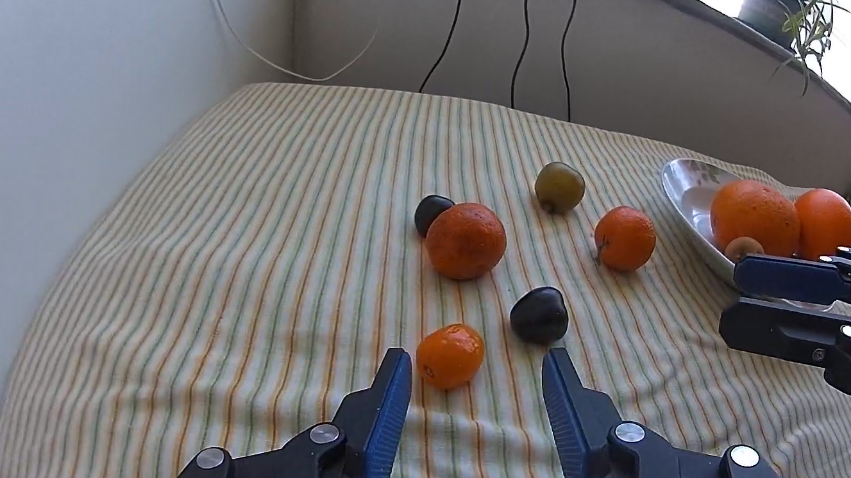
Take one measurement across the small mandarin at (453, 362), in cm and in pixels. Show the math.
Actual span: about 2.3 cm
Edges: (437, 330), (464, 383)
Span in pixels = sqrt((464 - 437)^2 + (383 - 330)^2) = 59 px
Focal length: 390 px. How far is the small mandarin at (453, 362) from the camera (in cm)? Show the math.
Distance = focal length * actual span / span in pixels = 390 * 2.3 / 59 = 15.2 cm
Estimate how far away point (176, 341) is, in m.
0.131
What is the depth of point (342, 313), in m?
0.162
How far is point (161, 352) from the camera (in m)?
0.124
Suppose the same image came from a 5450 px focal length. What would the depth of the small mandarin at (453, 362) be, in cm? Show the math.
Distance = focal length * actual span / span in pixels = 5450 * 2.3 / 59 = 212.5 cm
